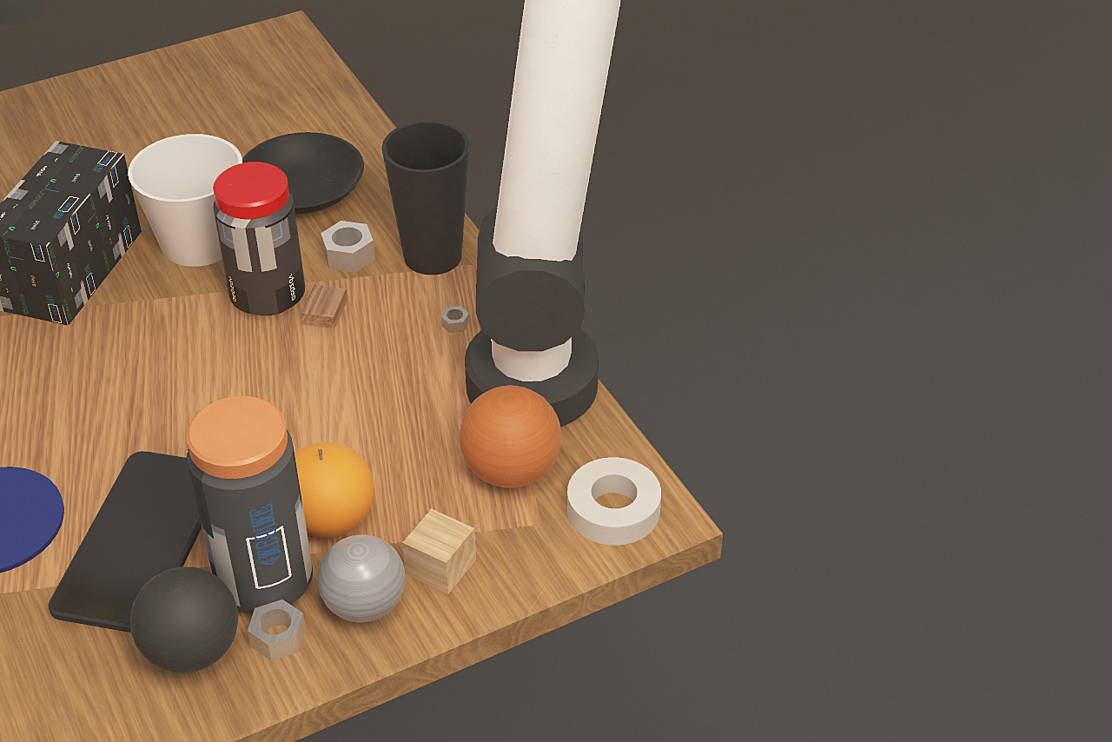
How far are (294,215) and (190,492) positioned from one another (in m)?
0.24

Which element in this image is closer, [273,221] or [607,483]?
[607,483]

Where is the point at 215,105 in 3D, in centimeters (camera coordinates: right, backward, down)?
(-31.3, -151.1, -24.3)

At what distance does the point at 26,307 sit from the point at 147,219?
14.4 cm

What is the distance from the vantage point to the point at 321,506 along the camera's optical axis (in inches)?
43.05

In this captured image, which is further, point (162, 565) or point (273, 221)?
point (273, 221)

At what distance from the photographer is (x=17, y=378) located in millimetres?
1249

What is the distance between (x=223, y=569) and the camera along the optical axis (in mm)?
1055

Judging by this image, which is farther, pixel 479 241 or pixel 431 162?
pixel 431 162

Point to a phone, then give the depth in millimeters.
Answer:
[129, 541], 1120 millimeters

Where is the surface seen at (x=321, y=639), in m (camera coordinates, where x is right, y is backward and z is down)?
(-0.152, -1.071, 0.174)

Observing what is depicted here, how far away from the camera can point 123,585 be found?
109.3 centimetres

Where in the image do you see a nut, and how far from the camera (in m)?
(272, 619), 1.073 m

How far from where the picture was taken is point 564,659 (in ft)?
6.54

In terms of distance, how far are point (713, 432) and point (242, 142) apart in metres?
0.98

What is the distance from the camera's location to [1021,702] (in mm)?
1946

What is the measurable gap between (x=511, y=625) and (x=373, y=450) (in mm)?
186

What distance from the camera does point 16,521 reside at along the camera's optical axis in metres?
1.14

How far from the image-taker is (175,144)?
4.416 feet
